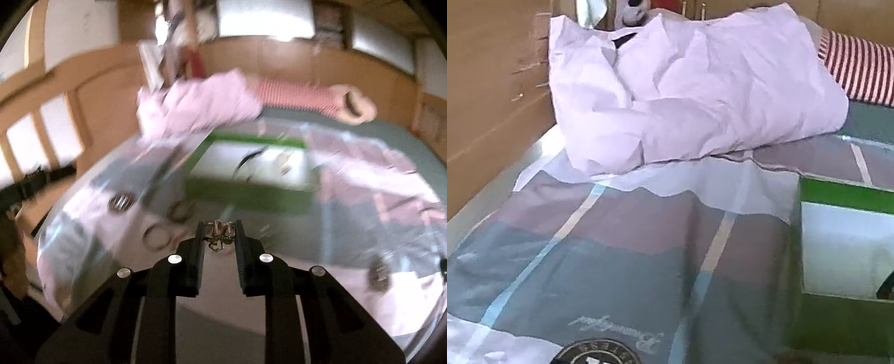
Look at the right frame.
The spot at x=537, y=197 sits 0.577 metres from the camera.
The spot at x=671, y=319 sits 0.381 metres from the camera.
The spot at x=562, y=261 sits 0.462 metres from the camera.
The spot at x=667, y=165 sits 0.651 metres from the camera.
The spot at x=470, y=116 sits 0.513 metres from the camera.
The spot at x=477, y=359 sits 0.336 metres from the camera.
